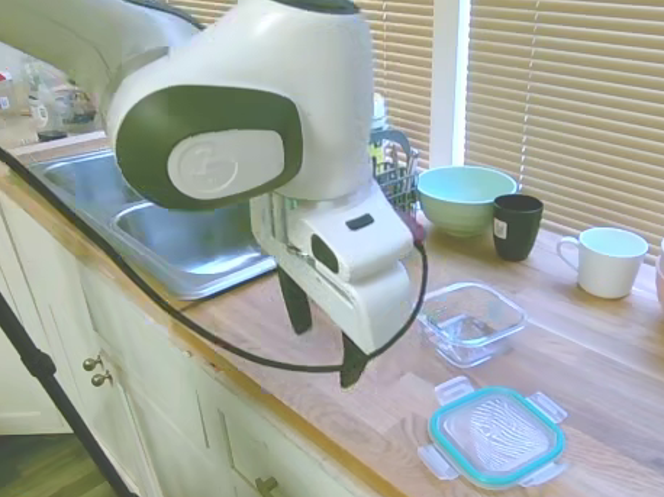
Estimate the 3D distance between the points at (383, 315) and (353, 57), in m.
0.184
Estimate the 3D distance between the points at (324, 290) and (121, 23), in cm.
23.8
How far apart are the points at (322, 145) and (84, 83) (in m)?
0.171
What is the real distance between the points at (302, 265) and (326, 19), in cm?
21.5
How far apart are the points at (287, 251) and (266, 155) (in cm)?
16.8
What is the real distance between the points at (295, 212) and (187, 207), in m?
0.084
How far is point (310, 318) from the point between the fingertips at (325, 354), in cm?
4.3
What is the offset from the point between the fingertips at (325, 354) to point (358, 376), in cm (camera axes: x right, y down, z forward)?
3.6, 1.7, -3.0
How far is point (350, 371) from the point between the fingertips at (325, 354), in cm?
6.0
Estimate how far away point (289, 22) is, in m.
0.329
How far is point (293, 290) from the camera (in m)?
0.555
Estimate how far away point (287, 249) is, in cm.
50.2
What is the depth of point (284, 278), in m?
0.556
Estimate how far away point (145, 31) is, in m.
0.365
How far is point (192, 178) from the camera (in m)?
0.333
